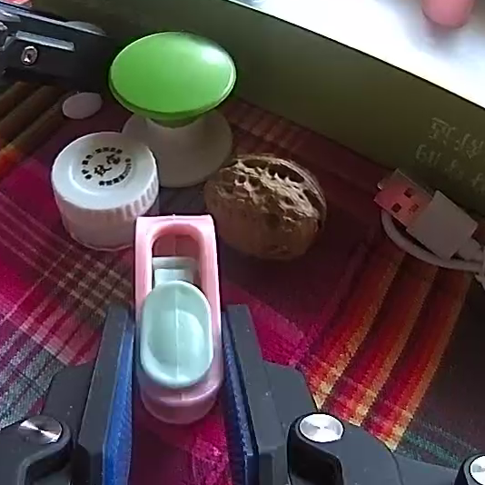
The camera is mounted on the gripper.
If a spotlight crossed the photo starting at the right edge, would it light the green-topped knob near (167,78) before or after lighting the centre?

after

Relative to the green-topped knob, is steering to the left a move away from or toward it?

toward

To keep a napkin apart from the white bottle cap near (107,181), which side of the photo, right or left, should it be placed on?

right

